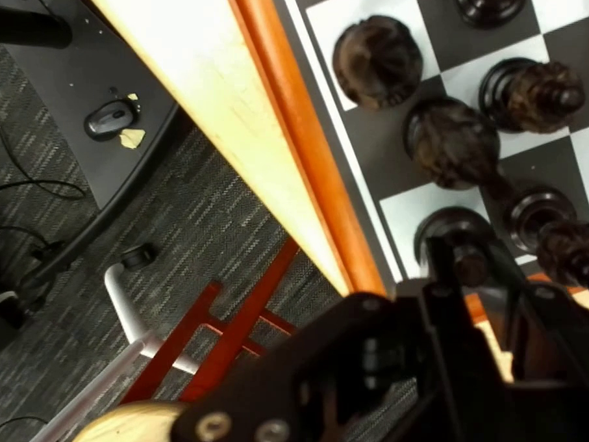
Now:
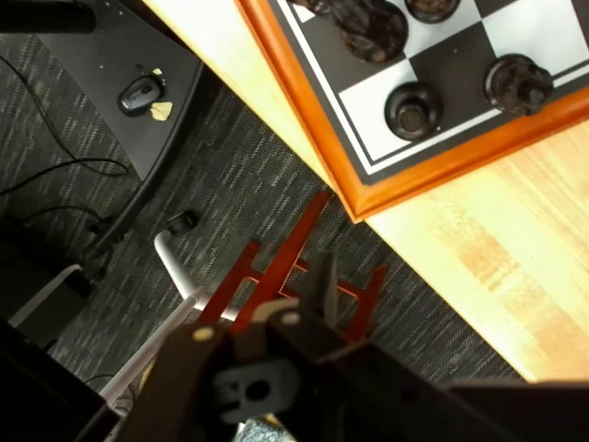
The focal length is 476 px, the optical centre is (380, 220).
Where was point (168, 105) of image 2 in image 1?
[140, 133]
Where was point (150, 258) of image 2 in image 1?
[97, 291]
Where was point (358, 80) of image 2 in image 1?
[403, 189]
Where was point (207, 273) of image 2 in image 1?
[159, 312]
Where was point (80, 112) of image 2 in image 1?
[40, 127]
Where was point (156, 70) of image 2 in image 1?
[132, 95]
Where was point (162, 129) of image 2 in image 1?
[130, 156]
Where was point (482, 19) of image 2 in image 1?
[571, 134]
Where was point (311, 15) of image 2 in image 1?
[354, 105]
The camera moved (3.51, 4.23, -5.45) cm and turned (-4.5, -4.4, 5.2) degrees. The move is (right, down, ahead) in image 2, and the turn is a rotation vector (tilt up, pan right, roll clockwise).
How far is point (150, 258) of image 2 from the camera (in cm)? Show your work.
Same point in image 1: (97, 291)
Lens distortion: small
Without the rotation = (97, 291) rotated by (4.5, 4.4, -5.2) degrees = (152, 273)
Parallax in y = 273 - 258 = 15 px
Pixels from centre = 273 - 220 = 53 px
Depth = (focal length * move down - pixels from centre * move ahead) / parallax = (476 * 4.23 - 53 * (-5.45)) / 15 = (2013.48 - (-288.85)) / 15 = 2302.33 / 15 = 153.5 cm
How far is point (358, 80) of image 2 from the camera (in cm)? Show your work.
Same point in image 1: (403, 189)
Lens distortion: small
Without the rotation = (403, 189) rotated by (4.5, 4.4, -5.2) degrees = (435, 147)
Parallax in x = 435 - 358 = 77 px
Pixels from centre = 435 - 380 = 55 px
Depth = (focal length * move right - pixels from centre * move ahead) / parallax = (476 * 3.51 - 55 * (-5.45)) / 77 = (1670.76 - (-299.75)) / 77 = 1970.51 / 77 = 25.6 cm
